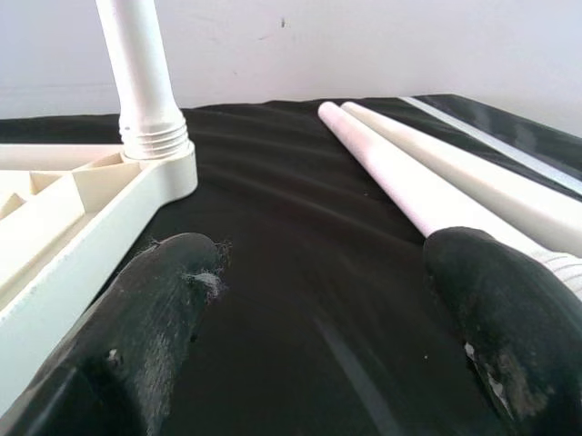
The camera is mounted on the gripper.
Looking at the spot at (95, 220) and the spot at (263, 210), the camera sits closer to the spot at (95, 220).
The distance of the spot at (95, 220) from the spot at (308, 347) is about fourteen centimetres.
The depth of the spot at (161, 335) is seven centimetres.
